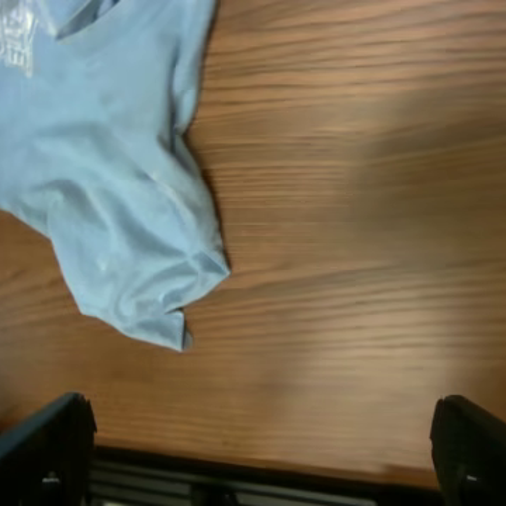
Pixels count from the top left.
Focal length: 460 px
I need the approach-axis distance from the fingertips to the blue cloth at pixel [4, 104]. 31.0 cm
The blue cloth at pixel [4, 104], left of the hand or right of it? Left
